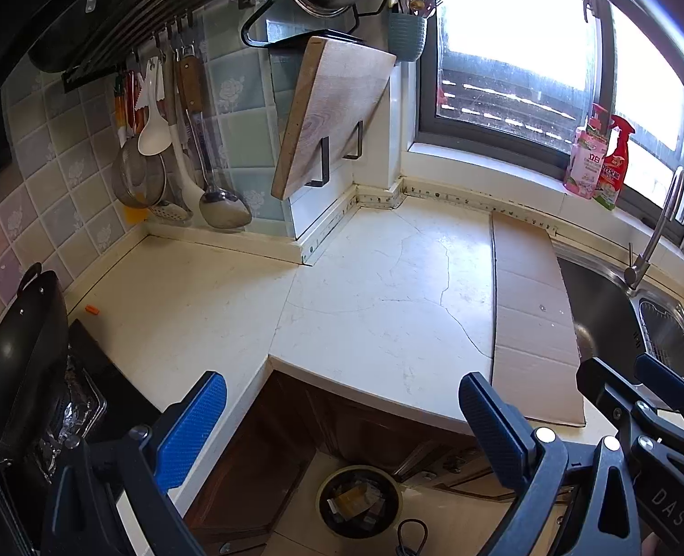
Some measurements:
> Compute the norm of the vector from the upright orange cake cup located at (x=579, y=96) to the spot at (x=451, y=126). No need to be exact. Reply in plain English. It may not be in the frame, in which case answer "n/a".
n/a
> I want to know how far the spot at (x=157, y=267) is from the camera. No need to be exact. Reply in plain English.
The camera is separated from the spot at (x=157, y=267) by 520 millimeters.
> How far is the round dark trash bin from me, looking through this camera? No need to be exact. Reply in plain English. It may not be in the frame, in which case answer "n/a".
The distance between the lens and the round dark trash bin is 633 millimeters.
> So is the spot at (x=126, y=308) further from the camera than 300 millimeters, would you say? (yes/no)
Yes.
